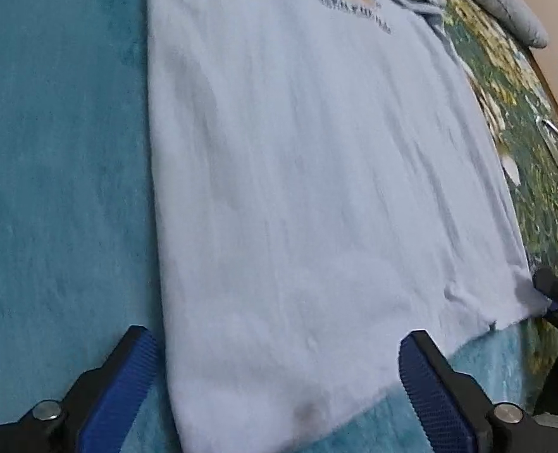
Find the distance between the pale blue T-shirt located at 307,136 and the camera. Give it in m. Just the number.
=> 0.182
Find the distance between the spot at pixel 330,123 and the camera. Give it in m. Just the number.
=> 0.197
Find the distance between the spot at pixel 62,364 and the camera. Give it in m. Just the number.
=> 0.100
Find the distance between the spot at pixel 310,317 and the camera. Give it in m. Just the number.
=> 0.152
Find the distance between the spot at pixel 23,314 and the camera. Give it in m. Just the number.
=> 0.097
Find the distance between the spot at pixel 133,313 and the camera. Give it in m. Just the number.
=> 0.118
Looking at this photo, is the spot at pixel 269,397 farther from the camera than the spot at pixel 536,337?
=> nope
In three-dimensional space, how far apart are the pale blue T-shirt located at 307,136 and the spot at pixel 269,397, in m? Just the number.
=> 0.117
